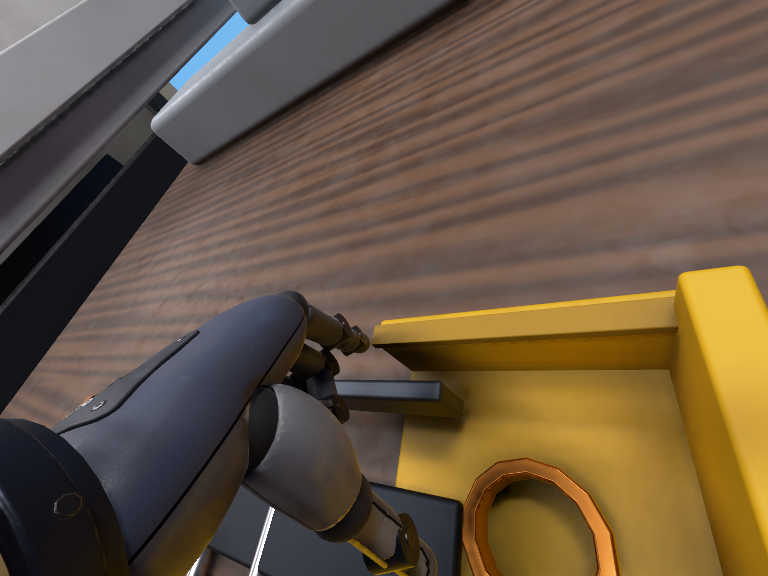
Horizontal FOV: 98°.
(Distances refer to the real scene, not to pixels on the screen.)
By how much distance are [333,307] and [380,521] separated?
0.867 ft

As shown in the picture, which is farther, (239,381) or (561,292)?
(561,292)

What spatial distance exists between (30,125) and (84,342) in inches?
39.16

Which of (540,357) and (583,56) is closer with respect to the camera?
(540,357)

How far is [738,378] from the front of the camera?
0.341ft

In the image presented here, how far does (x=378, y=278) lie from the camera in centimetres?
35.5

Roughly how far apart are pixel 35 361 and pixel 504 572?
1.69 m

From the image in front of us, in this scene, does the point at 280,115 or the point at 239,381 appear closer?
the point at 239,381

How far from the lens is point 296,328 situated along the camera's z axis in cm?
12.0

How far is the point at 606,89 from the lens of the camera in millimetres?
326

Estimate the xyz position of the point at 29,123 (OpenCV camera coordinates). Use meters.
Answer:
(-1.272, -0.590, 1.190)

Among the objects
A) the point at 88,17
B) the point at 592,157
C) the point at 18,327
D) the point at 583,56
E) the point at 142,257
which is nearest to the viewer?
the point at 592,157

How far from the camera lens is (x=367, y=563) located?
4.86 inches

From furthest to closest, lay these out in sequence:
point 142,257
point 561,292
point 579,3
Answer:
point 142,257, point 579,3, point 561,292

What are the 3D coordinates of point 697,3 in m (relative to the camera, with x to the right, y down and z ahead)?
(0.306, -0.277, 0.323)

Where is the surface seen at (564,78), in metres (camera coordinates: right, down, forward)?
(0.201, -0.233, 0.369)

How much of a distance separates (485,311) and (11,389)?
1681 millimetres

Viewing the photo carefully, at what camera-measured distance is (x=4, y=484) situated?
0.150 feet

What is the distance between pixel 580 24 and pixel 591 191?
0.944 feet

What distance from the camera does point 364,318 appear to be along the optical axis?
334 millimetres

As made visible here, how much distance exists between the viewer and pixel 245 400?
0.09 m

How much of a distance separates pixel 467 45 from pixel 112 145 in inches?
289.10

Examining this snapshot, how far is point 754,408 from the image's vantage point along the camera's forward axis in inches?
3.89
